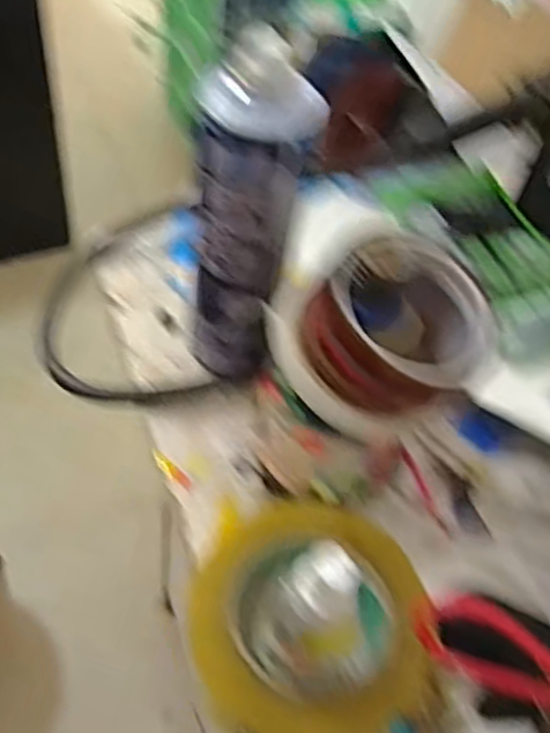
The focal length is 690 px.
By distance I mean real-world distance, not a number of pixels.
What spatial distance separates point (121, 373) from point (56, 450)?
2.852 ft

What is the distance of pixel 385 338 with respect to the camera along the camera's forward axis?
1.095ft

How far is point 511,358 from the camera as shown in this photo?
0.447 metres

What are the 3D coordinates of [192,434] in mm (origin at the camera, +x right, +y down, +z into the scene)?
(-59, 47, 466)

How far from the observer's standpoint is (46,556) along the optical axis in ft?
4.082

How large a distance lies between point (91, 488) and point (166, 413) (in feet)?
2.837

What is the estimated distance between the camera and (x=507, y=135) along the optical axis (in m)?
0.575

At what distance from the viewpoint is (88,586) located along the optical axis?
123.7 cm

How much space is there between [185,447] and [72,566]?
90.6 centimetres

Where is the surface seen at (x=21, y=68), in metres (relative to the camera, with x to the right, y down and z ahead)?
(-0.521, -0.609, 1.343)

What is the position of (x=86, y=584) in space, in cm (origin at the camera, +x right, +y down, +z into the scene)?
(-35.5, 40.6, 123.7)

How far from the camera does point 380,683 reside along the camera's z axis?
13.67 inches

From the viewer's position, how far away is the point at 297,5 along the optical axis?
132.2 cm

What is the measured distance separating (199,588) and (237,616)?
0.084 feet

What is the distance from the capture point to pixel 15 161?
4.746 ft

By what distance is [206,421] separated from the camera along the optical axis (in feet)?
1.534

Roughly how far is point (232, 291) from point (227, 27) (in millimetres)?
1353
